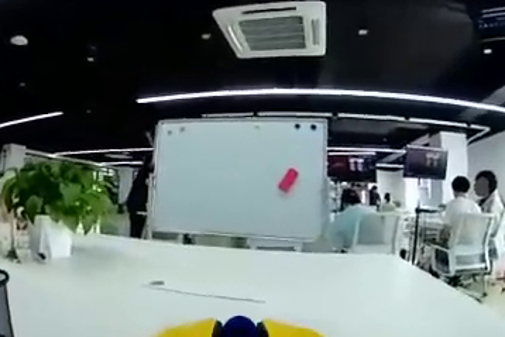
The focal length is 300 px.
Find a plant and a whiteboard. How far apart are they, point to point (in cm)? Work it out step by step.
Plant: at (62, 189), depth ≈ 72.9 cm
Whiteboard: at (220, 168), depth ≈ 150.8 cm
Offset across the image ≈ 43.1 cm
Depth offset = 150.8 − 72.9 = 77.9 cm
Straight-line distance = √(offset across the image² + depth offset²) = √(43.1² + 77.9²) = 89.0 cm
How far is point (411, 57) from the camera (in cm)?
281.4
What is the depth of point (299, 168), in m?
1.402
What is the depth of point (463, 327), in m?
0.327
